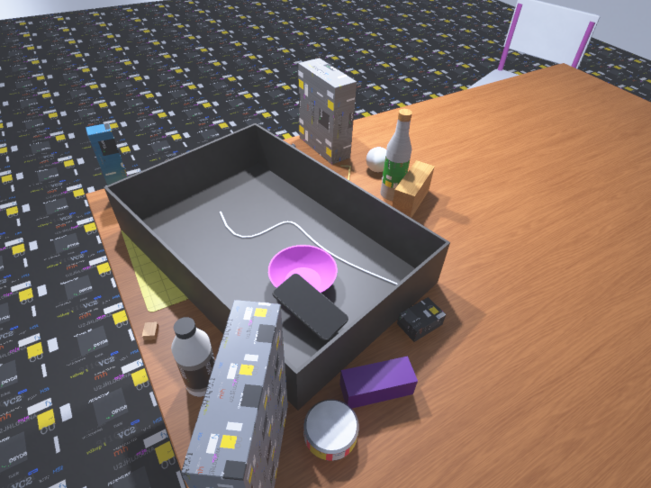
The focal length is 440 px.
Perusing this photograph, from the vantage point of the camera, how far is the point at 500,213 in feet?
3.632

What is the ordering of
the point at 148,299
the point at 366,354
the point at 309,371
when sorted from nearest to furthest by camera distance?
1. the point at 309,371
2. the point at 366,354
3. the point at 148,299

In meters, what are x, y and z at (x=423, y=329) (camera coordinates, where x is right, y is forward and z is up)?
(0.182, 0.817, -0.157)

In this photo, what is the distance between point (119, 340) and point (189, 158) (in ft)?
3.391

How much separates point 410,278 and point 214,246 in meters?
0.448

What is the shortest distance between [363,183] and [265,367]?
30.58 inches

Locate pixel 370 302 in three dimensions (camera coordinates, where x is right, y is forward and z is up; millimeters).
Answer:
(91, 892, -117)

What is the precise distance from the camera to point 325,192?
1063 mm

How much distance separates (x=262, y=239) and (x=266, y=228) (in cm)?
4.0

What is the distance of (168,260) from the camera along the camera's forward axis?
854mm

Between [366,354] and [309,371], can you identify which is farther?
[366,354]

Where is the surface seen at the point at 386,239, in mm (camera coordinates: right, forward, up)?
(136, 981, 11)

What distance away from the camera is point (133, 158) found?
8.661ft

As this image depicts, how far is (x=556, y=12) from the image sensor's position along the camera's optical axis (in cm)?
225.9

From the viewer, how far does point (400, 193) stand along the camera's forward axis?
3.408ft

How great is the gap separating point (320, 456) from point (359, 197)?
53.0cm

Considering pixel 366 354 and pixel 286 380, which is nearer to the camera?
pixel 286 380

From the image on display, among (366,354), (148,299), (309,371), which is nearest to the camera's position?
(309,371)

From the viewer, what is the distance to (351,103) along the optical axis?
1.140m

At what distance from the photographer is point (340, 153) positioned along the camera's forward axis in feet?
4.034

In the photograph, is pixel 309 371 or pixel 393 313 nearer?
pixel 309 371

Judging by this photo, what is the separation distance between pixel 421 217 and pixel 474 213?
0.455ft

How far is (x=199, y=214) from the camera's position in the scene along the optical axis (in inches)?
41.94
